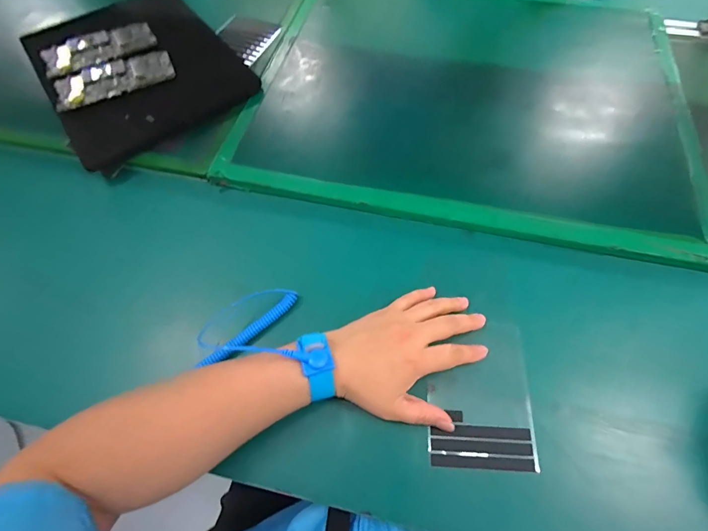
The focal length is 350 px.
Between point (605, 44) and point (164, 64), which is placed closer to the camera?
point (164, 64)

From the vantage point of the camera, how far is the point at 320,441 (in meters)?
0.33

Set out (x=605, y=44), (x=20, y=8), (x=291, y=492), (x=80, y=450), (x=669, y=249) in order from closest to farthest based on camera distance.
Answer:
(x=80, y=450) → (x=291, y=492) → (x=669, y=249) → (x=20, y=8) → (x=605, y=44)

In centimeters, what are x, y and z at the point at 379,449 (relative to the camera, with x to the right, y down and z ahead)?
(2.5, 17.0, 33.4)

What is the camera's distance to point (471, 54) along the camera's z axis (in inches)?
36.94

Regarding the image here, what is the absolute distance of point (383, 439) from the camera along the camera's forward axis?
335 millimetres

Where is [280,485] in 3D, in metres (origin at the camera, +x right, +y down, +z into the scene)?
(-0.062, 0.189, 0.316)

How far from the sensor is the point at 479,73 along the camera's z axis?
968 mm

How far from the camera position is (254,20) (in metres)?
1.02

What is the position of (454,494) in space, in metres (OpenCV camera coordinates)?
(0.095, 0.215, 0.337)

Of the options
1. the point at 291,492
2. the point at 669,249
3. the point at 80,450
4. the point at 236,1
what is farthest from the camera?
the point at 236,1

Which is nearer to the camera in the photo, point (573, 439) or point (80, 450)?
point (80, 450)

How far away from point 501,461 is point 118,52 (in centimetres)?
69.1

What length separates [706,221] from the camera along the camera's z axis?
37.2 centimetres

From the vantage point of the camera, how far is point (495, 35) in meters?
0.89

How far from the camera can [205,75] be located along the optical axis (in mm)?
523

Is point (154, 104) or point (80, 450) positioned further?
point (154, 104)

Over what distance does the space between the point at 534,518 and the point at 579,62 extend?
1.05 meters

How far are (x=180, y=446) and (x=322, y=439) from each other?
0.11 m

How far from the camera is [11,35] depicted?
58.9cm

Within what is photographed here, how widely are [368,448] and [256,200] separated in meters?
0.33

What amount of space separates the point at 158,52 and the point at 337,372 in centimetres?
49.6

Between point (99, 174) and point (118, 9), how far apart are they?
0.933 ft
